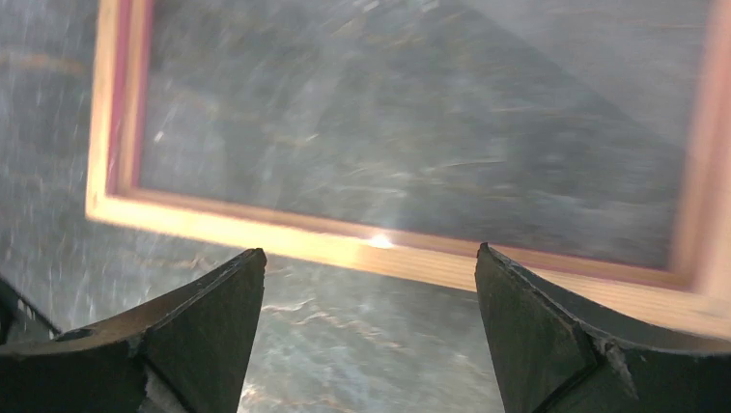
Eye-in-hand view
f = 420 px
What is the depth value of point (665, 48)?
a. 2 in b. 7 in c. 4 in d. 12 in
b. 7 in
Depth of point (176, 182) from the viewer?
a. 7 in b. 16 in c. 4 in d. 10 in
d. 10 in
Which is the more distant of point (192, 391) and point (721, 231)?
a. point (721, 231) b. point (192, 391)
a. point (721, 231)
Give me the range from the camera to point (412, 401).
a. 2 in b. 1 in c. 9 in d. 4 in
c. 9 in
